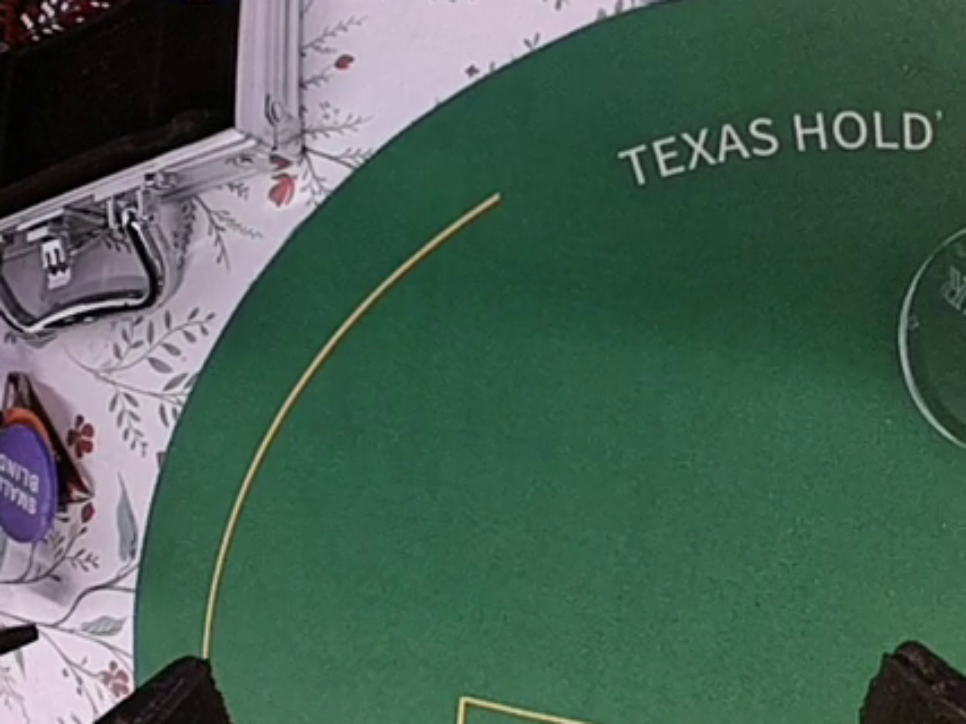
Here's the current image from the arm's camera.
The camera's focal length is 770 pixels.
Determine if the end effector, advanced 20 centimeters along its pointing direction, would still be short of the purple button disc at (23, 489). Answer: Nope
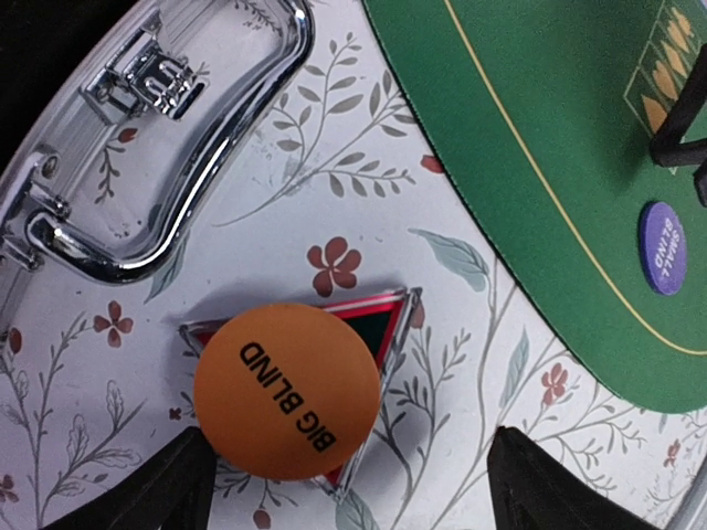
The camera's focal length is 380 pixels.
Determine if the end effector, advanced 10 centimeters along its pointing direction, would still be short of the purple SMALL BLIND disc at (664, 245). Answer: Nope
